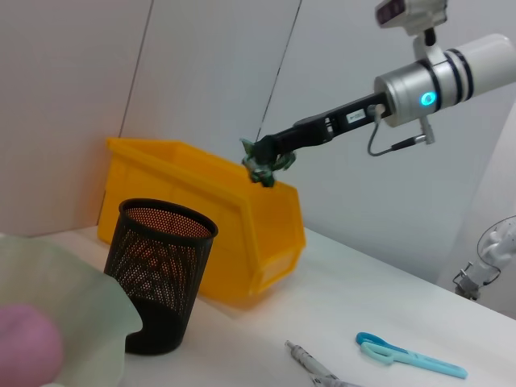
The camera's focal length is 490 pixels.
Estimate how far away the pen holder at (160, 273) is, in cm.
40.5
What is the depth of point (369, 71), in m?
0.862
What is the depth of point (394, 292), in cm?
71.6
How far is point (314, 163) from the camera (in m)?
0.914
